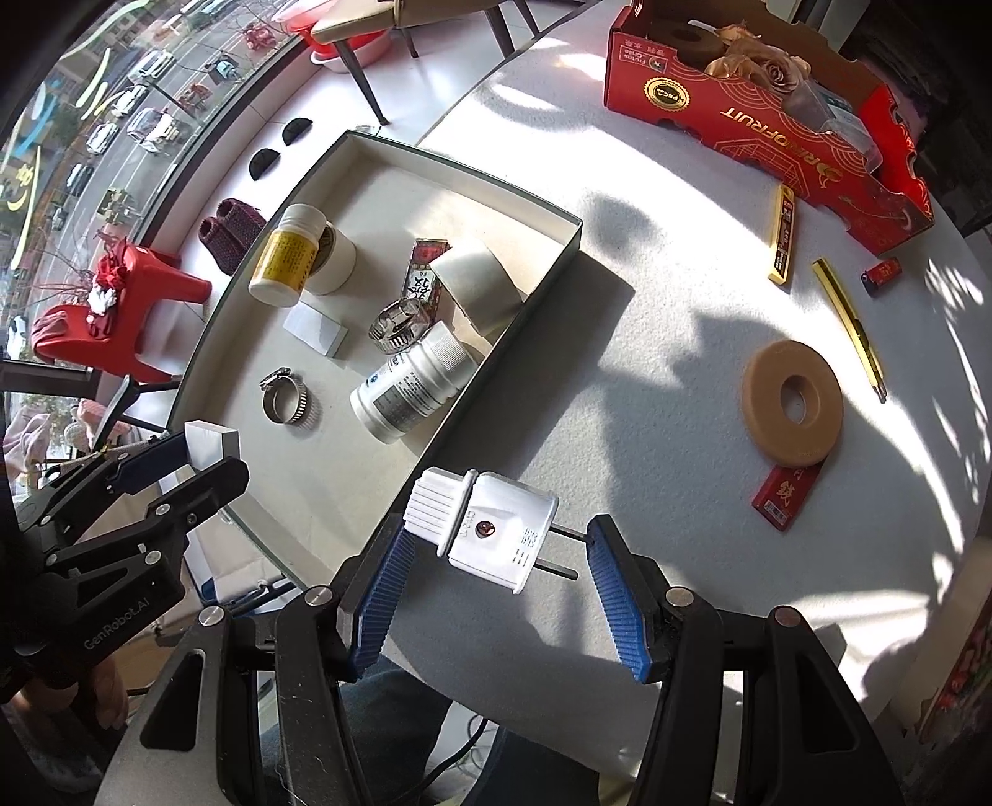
Query: If you ran a tape measure from the lens to each object, which of the white plug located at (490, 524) or the tape roll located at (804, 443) would give the smaller reading?
A: the tape roll
B: the white plug
Result: B: the white plug
Query: If a divider were set up midway between the white plug and the tape roll, which compartment would the tape roll end up in, from the camera's view: left or right?
A: left
B: right
Result: B: right
Query: After turning the image 90 degrees clockwise, is the tape roll below or above the white plug?
A: below
B: above
Result: A: below
